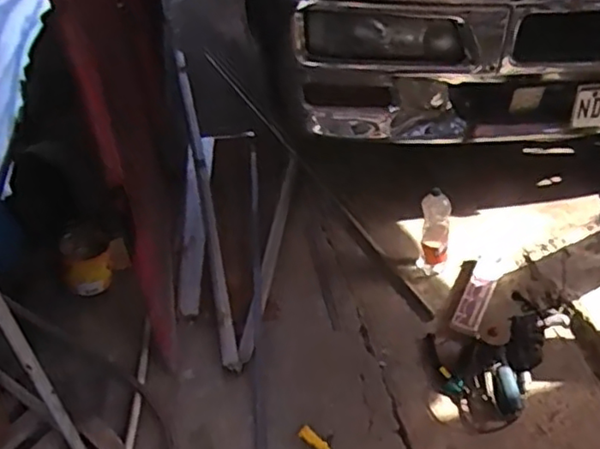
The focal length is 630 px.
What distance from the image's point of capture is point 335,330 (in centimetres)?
190.8

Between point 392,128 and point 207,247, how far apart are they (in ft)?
2.44

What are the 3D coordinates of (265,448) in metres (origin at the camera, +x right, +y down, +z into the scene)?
(-0.088, 0.591, 1.661)

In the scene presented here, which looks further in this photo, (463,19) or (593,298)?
(593,298)

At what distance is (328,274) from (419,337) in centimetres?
38.1

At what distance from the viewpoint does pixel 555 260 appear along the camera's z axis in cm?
211.7

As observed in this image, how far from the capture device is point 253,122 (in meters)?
2.70

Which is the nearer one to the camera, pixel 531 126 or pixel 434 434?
pixel 434 434

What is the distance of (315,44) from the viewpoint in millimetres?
1811

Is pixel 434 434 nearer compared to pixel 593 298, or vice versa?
pixel 434 434

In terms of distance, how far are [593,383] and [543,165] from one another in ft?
3.63

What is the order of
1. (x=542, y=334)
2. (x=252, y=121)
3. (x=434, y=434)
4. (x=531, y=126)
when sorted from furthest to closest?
(x=252, y=121) → (x=531, y=126) → (x=542, y=334) → (x=434, y=434)

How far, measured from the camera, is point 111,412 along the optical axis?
1.78 metres

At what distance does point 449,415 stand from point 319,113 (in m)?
1.00

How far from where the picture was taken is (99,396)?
1790 millimetres

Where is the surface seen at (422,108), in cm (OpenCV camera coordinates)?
(40.0, -37.9, 201.3)

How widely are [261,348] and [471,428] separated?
64.6 cm

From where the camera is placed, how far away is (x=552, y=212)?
232.9 cm

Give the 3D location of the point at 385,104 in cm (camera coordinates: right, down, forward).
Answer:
(27.9, -38.7, 201.2)

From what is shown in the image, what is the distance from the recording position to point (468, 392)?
1.71m

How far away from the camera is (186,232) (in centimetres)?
222.1

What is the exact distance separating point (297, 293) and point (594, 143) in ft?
5.09

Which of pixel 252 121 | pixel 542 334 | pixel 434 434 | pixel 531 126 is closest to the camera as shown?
pixel 434 434
